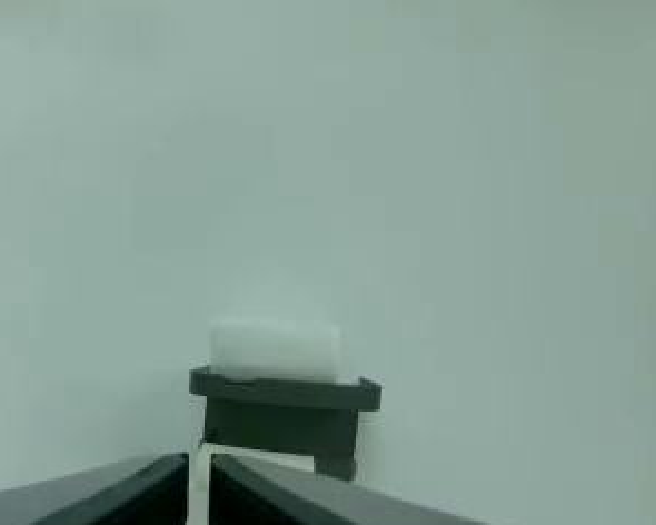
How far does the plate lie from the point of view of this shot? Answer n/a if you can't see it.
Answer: n/a
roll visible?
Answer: yes
